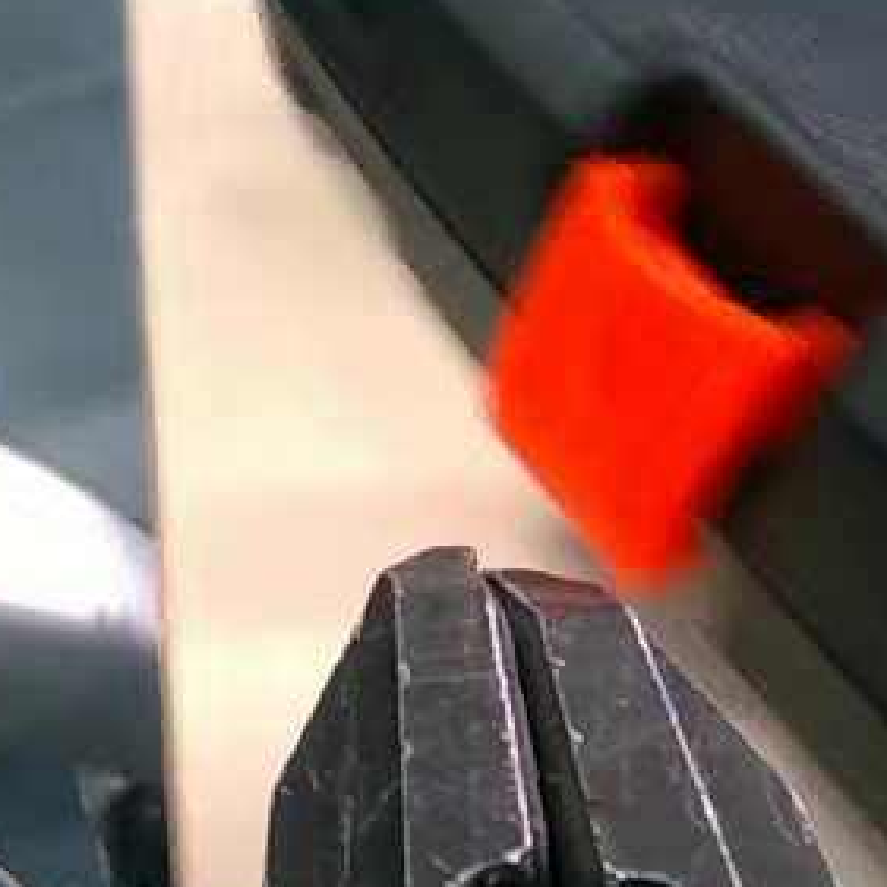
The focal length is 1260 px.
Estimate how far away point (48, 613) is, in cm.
39.1
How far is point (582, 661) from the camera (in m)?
0.08
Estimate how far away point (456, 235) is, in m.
0.15
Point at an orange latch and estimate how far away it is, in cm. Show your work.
Pixel: (642, 380)
Edge pixels: (530, 258), (744, 464)
Size in pixels = √((744 − 530)² + (464 − 258)²) = 297 px
Real size ≈ 2.9 cm
Distance from the camera = focal length × real size ÷ size in pixels = 1260 × 2.9 ÷ 297 = 12.3 cm
